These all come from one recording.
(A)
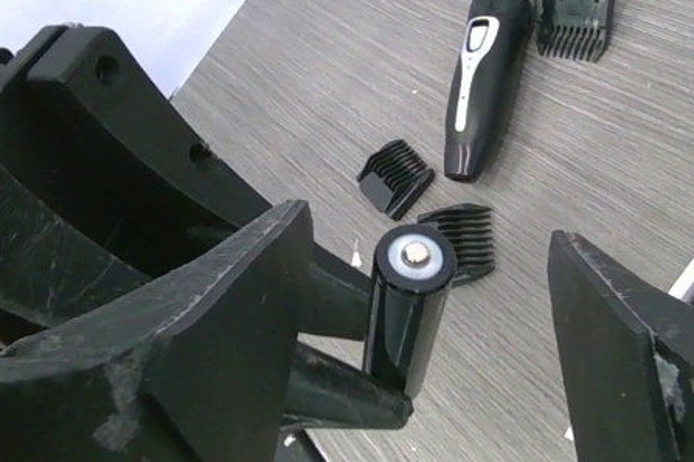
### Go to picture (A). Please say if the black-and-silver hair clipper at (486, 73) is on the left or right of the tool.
Right

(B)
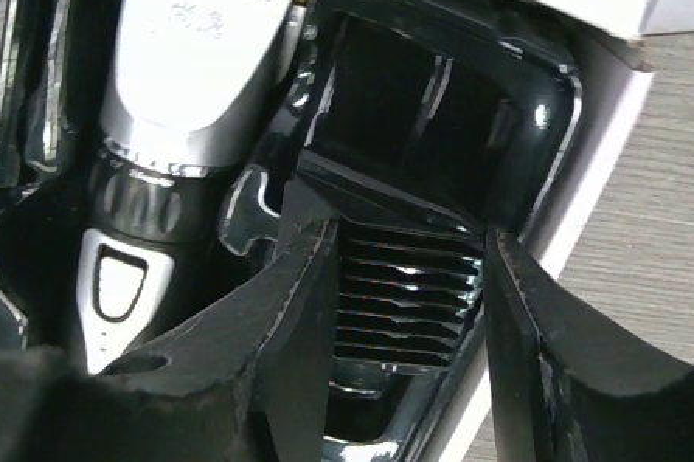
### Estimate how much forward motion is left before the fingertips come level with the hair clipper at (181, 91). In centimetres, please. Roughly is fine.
4cm

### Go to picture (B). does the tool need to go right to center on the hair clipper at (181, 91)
No

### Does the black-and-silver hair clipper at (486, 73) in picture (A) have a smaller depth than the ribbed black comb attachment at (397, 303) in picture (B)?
No

